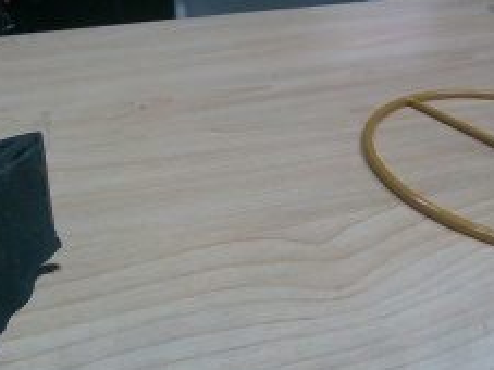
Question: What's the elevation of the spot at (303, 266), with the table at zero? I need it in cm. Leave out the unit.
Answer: 0.0

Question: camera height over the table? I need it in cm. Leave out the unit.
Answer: 13.8

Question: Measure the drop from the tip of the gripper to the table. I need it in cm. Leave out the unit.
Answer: 7.5

